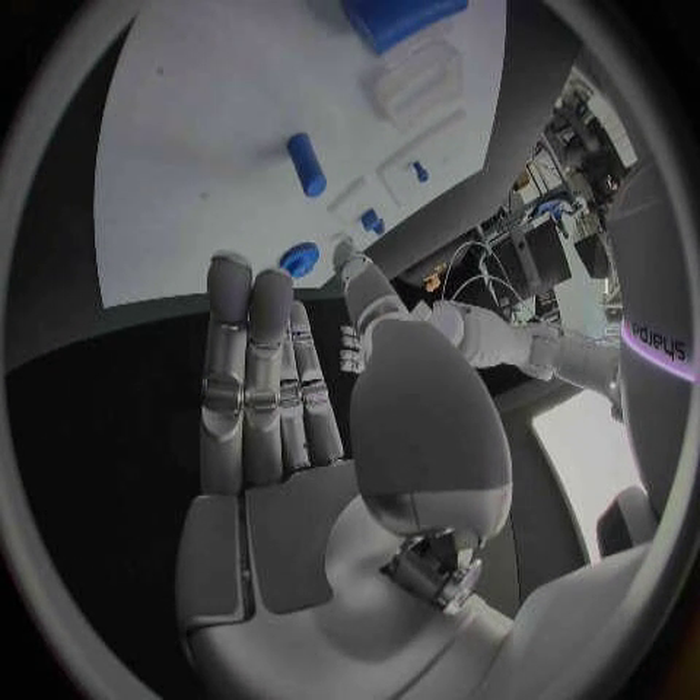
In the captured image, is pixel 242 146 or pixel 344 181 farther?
pixel 344 181

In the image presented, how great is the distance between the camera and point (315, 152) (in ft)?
0.43

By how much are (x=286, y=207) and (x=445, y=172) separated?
230 mm

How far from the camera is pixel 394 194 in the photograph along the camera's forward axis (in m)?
0.23

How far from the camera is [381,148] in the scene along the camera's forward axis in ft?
0.50

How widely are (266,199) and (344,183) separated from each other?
0.09m

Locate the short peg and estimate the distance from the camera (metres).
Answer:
[306, 164], 0.103 metres

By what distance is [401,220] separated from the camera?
12.81 inches

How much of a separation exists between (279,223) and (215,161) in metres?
0.10

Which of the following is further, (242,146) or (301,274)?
(301,274)

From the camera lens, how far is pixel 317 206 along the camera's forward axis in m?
0.20

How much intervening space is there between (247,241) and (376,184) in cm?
15.9

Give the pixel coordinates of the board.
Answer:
(190, 175)

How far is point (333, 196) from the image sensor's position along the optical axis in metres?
0.19

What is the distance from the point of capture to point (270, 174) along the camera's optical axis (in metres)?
0.13

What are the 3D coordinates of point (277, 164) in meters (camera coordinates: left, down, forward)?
(0.053, -0.115, 0.121)

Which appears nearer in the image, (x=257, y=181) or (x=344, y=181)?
(x=257, y=181)

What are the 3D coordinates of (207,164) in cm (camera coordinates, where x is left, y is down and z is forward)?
(9.0, -9.6, 8.7)

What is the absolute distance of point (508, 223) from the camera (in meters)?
0.82
